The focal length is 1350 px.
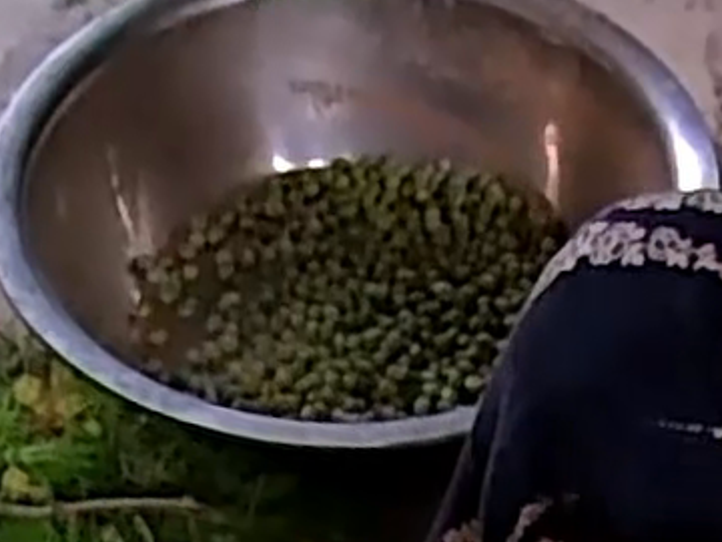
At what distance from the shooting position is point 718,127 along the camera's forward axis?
1.072 meters

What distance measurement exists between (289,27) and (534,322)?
645 millimetres

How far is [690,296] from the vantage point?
36.4cm

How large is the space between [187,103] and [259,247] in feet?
0.377

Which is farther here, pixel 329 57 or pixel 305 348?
pixel 329 57

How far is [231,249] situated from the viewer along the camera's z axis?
0.980 meters

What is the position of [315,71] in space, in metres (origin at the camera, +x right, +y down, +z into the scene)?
(-0.034, -0.150, 1.023)

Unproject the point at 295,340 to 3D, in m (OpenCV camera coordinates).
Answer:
(-0.044, 0.047, 0.913)

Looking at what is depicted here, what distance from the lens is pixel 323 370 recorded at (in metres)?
0.894

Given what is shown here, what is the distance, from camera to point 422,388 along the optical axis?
0.881 metres

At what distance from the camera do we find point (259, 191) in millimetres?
1008

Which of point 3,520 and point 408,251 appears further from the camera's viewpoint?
point 408,251

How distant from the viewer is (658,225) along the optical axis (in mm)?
376

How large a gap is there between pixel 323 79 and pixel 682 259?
26.86 inches

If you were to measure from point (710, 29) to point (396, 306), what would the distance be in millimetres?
425

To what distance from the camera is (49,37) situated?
117.9cm

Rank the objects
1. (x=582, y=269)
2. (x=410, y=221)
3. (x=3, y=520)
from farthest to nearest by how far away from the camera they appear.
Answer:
(x=410, y=221) → (x=3, y=520) → (x=582, y=269)

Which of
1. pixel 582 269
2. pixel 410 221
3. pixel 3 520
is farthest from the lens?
pixel 410 221

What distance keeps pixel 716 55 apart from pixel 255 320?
1.546ft

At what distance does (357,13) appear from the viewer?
3.309ft

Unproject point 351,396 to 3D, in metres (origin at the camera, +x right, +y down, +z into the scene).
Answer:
(-0.006, 0.082, 0.878)

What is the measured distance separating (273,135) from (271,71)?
0.047 m
